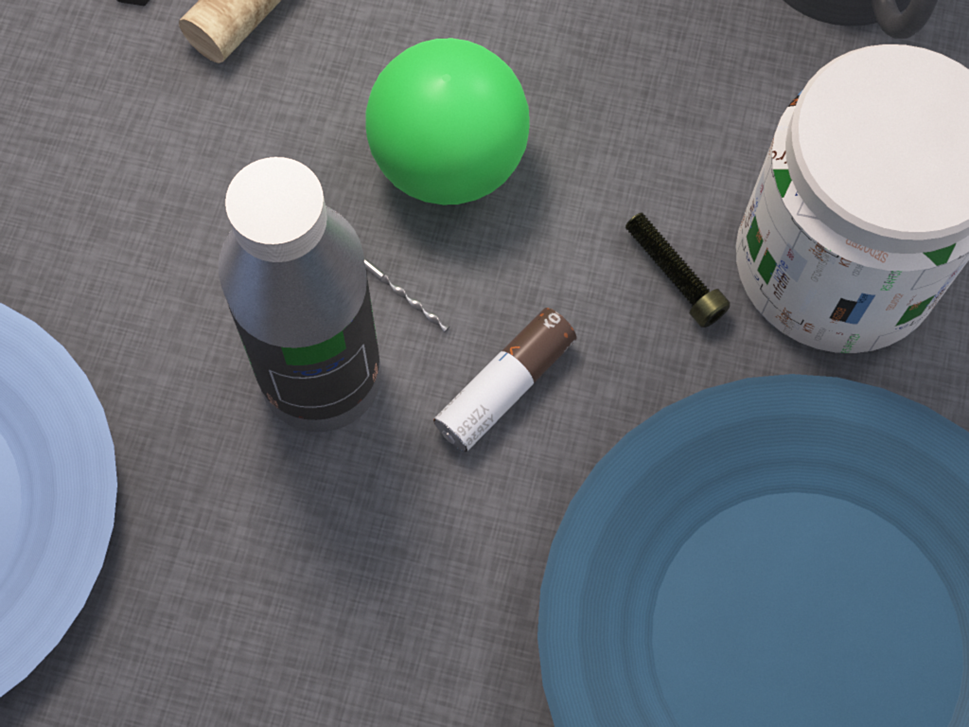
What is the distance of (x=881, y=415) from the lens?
572 mm

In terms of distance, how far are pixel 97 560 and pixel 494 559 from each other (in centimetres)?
14.9

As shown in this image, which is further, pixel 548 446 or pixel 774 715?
pixel 548 446

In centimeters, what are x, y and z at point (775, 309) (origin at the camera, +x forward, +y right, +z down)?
(58.5, 11.6, -2.2)

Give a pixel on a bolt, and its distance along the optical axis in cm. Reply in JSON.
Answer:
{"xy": [678, 273], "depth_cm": 59.9}

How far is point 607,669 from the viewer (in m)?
0.540

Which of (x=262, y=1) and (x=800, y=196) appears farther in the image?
(x=262, y=1)

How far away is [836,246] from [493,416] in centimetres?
14.6

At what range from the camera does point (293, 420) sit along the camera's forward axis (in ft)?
1.892

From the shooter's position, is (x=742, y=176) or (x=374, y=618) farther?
(x=742, y=176)

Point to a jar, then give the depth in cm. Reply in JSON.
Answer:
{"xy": [862, 201], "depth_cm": 50.7}

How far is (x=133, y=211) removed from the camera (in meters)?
0.619

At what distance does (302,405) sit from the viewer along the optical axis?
1.823ft

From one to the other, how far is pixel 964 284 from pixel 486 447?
0.693ft

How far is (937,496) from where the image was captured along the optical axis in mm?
566

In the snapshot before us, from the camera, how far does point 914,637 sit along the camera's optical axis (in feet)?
1.815

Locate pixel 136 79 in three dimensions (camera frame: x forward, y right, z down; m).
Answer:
(0.643, -0.152, -0.124)

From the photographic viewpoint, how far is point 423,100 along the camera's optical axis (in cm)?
56.6
